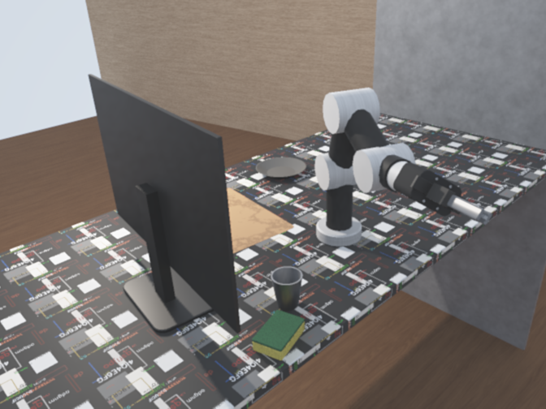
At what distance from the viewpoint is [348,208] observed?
128.3cm

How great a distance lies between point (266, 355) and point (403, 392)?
1.28 meters

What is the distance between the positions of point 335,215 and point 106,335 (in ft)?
2.03

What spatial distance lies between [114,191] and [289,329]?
0.59 meters

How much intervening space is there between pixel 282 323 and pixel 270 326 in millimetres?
24

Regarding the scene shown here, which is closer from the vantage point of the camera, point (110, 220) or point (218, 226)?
point (218, 226)

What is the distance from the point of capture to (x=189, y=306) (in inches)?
43.18

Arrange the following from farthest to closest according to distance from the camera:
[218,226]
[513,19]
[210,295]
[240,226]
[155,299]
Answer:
[513,19], [240,226], [155,299], [210,295], [218,226]

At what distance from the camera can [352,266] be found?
4.006 ft

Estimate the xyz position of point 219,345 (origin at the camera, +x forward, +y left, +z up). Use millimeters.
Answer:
(998, 107, -283)

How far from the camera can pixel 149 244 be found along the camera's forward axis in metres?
1.07

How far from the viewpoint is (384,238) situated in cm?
133.2

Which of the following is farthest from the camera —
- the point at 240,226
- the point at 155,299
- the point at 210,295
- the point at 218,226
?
the point at 240,226

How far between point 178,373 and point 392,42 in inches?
67.92

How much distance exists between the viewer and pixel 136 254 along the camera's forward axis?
1.32m

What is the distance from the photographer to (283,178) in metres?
1.70

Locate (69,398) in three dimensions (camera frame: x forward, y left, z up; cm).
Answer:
(89.6, 36.6, -34.9)

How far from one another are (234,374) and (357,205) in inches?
28.91

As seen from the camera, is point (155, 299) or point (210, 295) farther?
point (155, 299)

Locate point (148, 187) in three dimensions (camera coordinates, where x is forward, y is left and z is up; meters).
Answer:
(1.016, 0.255, 0.034)

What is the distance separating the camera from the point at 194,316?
1.07 metres

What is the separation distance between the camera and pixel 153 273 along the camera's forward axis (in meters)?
1.11
